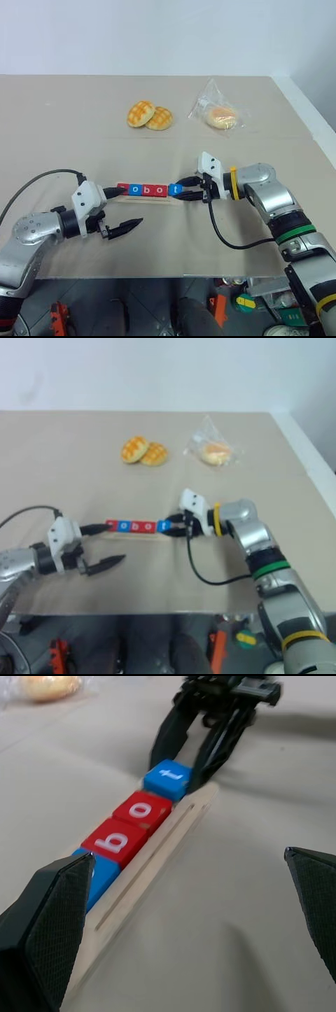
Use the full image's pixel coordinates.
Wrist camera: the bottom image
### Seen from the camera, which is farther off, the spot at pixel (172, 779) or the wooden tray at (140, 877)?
My answer is the spot at pixel (172, 779).

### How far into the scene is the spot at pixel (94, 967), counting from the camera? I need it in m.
Roughly 0.124 metres.

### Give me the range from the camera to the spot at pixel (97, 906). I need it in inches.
It's 5.6 inches away.

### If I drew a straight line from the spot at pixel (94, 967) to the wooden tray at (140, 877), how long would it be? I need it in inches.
Around 2.1 inches.

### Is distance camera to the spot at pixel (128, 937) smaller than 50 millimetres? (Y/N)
N.

